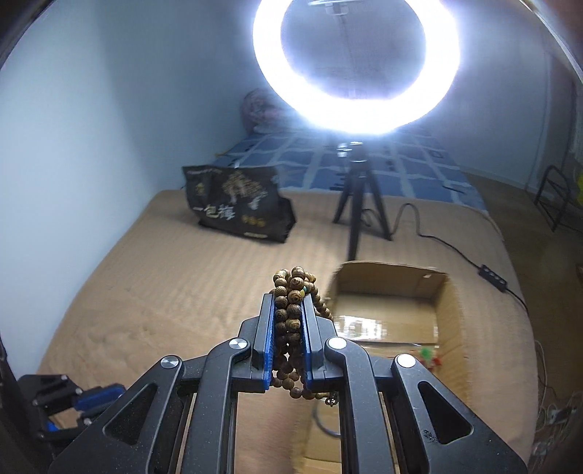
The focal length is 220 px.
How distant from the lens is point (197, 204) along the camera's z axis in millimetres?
462

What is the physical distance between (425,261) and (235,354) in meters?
0.384

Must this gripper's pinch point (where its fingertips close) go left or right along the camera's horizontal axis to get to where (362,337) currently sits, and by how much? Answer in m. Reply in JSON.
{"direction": "right", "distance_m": 0.097}

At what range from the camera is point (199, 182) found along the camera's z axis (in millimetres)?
434

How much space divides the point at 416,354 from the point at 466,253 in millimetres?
250

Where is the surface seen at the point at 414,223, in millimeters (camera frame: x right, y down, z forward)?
(273, -40, 424)

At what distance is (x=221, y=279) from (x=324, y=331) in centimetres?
32.1

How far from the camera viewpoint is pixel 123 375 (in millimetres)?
244

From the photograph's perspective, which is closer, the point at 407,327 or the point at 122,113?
the point at 407,327

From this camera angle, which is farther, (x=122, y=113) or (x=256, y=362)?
(x=122, y=113)

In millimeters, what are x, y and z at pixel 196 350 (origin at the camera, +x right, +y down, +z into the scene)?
(-132, 158, 280)

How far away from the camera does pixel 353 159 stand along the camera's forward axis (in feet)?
0.981

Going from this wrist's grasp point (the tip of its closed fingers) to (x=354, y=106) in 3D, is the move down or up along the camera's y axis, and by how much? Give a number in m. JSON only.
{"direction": "up", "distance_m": 0.211}

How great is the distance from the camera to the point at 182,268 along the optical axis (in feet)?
1.335

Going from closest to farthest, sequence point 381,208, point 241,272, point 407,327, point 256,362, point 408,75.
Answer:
point 256,362, point 408,75, point 407,327, point 381,208, point 241,272

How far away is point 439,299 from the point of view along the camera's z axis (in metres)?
0.258

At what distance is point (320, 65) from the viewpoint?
0.719ft

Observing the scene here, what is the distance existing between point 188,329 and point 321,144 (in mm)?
814

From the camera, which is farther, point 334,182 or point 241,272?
point 334,182

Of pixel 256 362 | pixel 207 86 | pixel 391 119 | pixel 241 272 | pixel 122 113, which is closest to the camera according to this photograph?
pixel 256 362

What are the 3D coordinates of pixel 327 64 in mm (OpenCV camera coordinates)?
(51, -226, 216)

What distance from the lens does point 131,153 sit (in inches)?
19.99

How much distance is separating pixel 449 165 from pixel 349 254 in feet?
2.223

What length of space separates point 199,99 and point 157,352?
87.8 cm

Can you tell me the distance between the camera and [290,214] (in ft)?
1.418

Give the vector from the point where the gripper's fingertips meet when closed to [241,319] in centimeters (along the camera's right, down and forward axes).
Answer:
(-6.8, 7.8, 18.5)

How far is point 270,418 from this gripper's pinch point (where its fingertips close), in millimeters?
188
